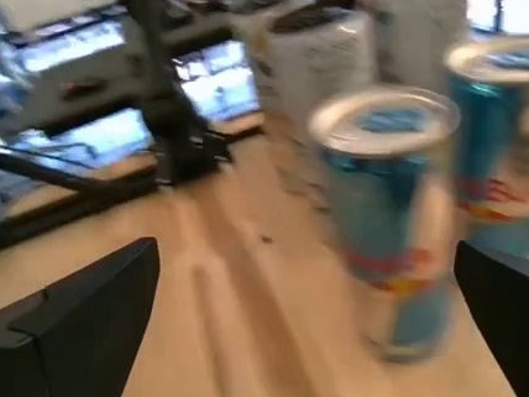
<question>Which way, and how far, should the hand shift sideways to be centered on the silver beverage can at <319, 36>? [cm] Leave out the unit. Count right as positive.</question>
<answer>+0.9</answer>
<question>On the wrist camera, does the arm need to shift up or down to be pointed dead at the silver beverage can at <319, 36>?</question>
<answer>up</answer>
